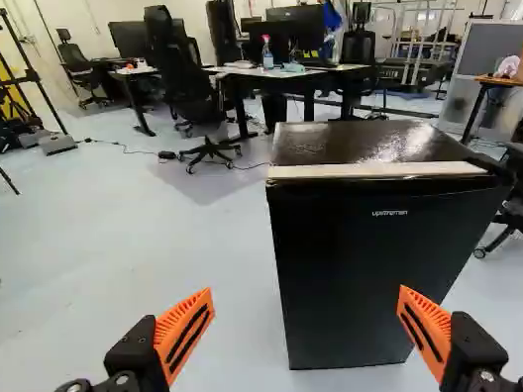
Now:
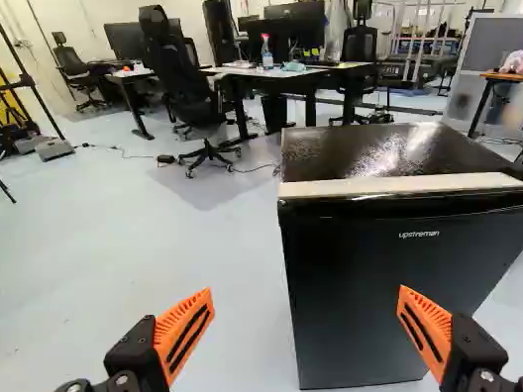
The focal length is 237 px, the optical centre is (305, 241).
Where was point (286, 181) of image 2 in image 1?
[276, 165]
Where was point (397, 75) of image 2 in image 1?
[396, 78]
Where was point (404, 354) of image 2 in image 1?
[389, 338]
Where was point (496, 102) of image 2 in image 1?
[490, 106]
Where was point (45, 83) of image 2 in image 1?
[49, 79]
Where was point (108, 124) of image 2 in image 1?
[111, 120]
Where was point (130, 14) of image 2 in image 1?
[134, 13]
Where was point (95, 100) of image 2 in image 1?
[98, 97]
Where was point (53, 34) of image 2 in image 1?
[58, 30]
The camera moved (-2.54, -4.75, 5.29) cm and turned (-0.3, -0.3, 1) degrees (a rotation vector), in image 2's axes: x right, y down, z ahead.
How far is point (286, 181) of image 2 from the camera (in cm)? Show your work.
Same point in image 1: (276, 165)
Lens distortion: small
Corrected for the turn = (276, 165) rotated by (0.3, 0.3, -1) degrees = (276, 164)
Disparity in y = 164 − 181 = -17 px
Pixels from centre = 164 − 241 = -77 px
Depth = (focal length × move down − pixels from centre × move ahead) / disparity = (237 × (-4.75) − (-77) × 5.29) / (-17) = (-1125.75 − (-407.33)) / (-17) = -718.42 / (-17) = 42.3 cm
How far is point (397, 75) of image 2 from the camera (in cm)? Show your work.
Same point in image 1: (396, 78)
Lens distortion: small
Corrected for the turn = (396, 78) rotated by (0.3, 0.3, -1) degrees = (395, 74)
Disparity in x = 395 − 397 = -2 px, too small to triangulate
Estimated depth ≈ 478.9 cm
